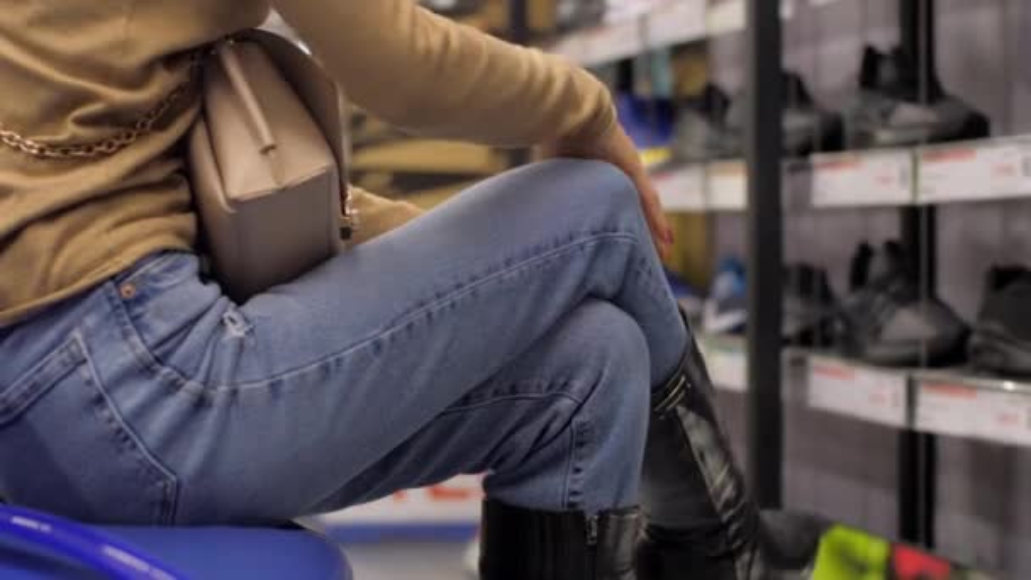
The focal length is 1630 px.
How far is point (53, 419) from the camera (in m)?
1.42
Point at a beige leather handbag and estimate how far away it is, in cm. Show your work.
Position in the image: (270, 163)
Edges: (263, 31), (270, 285)
Size in pixels = sqrt((270 - 263)^2 + (285 - 31)^2) = 254 px
True size: about 23.6 cm
Depth = focal length * true size / size in pixels = 1630 * 23.6 / 254 = 151.4 cm
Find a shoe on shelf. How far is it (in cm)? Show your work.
Position in the image: (906, 107)
Edges: (858, 94), (989, 128)
Size in pixels = sqrt((989 - 858)^2 + (128 - 94)^2) = 135 px
True size: about 22.6 cm
Depth = focal length * true size / size in pixels = 1630 * 22.6 / 135 = 272.9 cm
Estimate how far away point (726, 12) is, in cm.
297.6
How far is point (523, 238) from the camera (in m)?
1.58
